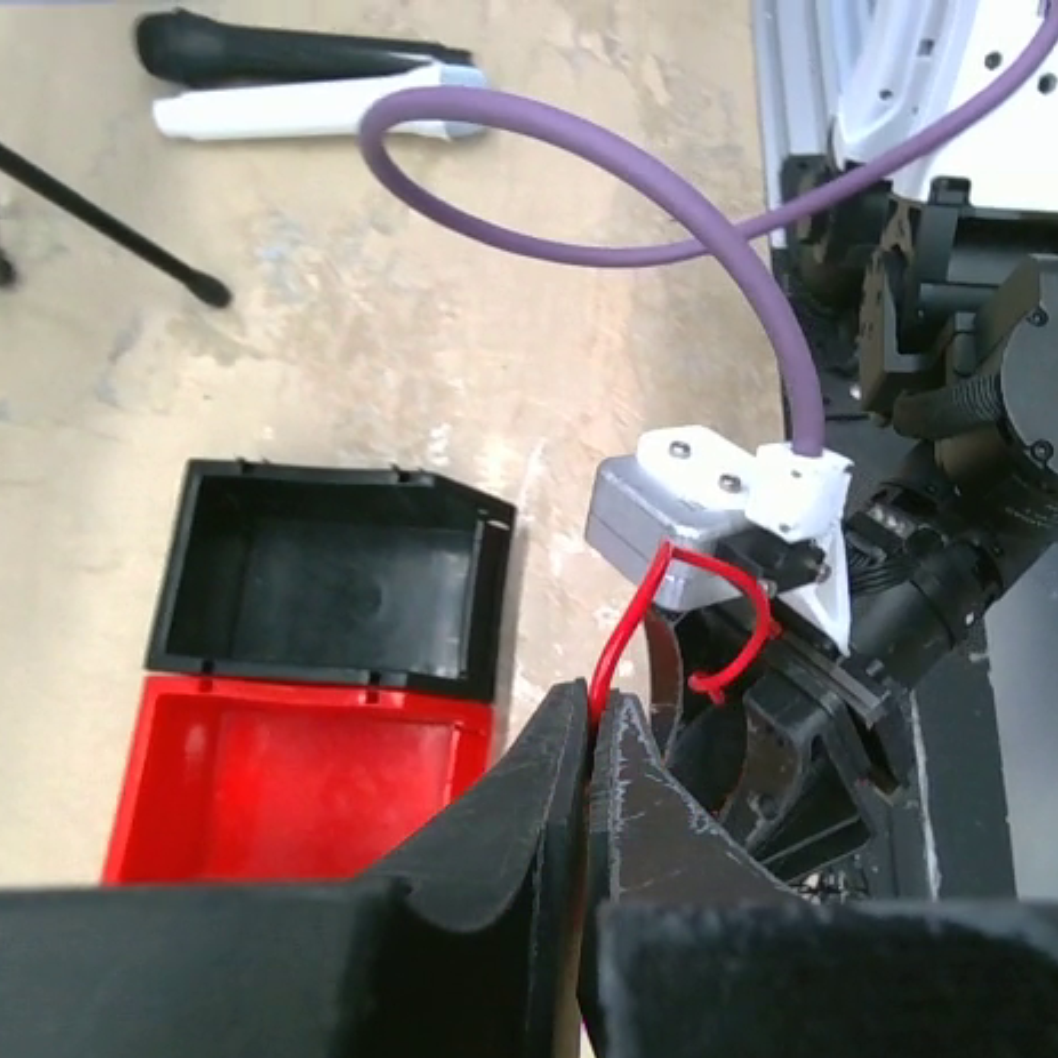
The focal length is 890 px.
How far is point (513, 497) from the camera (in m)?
0.574
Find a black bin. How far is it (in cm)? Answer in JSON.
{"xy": [341, 576], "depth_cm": 55.8}
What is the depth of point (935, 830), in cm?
51.5
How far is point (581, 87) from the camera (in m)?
0.655
